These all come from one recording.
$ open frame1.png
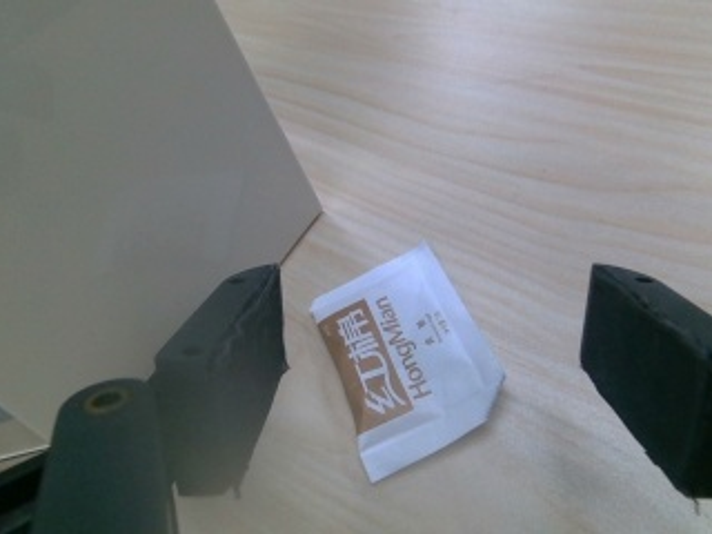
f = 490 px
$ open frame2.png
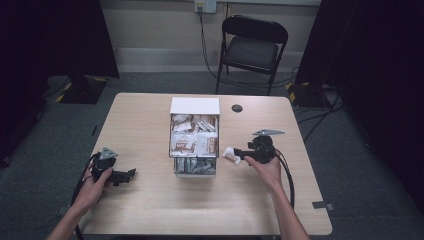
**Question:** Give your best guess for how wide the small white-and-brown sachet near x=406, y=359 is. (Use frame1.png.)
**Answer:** 4.6 cm

